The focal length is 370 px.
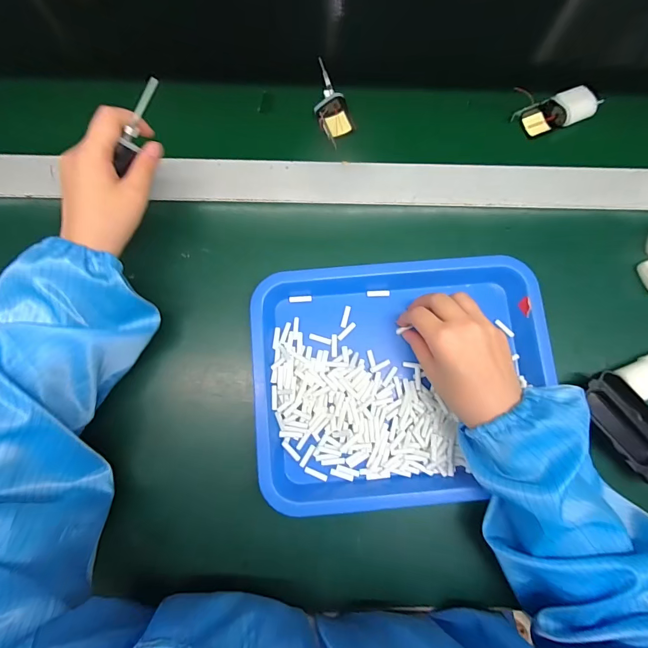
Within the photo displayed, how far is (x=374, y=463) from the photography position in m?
0.35

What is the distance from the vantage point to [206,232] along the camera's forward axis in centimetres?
40.0

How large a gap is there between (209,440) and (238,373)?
7.0cm

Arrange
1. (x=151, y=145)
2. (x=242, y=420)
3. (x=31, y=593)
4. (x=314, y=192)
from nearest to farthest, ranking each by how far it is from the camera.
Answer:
(x=31, y=593)
(x=151, y=145)
(x=242, y=420)
(x=314, y=192)

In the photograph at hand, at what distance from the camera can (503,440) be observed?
0.28 meters

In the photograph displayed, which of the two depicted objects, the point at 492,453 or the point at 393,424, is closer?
the point at 492,453

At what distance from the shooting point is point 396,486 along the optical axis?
1.172 ft

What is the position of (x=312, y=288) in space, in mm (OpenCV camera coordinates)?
(-12, -37, 391)

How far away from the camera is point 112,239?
1.019ft

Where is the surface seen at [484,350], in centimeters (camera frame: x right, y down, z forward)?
(13.0, 2.1, 30.0)

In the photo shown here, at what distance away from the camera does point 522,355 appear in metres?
0.38

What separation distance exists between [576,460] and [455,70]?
1.34 m

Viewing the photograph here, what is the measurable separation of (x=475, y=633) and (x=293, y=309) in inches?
12.58

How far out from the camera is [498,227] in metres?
0.41

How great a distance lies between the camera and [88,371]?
309mm

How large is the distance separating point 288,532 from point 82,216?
33.0 centimetres

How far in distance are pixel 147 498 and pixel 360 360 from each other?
239 mm

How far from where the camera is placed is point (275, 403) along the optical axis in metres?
0.35

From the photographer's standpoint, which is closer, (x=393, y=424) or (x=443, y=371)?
(x=443, y=371)

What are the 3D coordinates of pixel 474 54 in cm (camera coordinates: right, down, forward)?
(46.9, -84.0, 115.6)

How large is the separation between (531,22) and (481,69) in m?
0.16

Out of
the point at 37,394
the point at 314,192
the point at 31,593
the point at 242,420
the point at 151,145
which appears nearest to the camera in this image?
the point at 31,593

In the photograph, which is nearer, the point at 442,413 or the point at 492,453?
the point at 492,453
